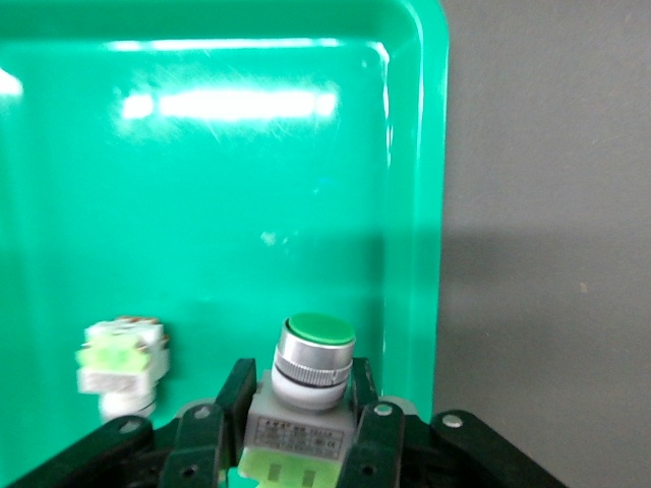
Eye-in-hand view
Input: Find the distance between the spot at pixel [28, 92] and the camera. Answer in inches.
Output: 8.5
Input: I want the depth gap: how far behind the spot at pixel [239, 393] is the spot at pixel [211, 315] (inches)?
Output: 4.2
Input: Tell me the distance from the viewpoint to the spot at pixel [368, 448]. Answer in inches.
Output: 3.6
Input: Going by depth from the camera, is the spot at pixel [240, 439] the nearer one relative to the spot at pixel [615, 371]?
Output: yes
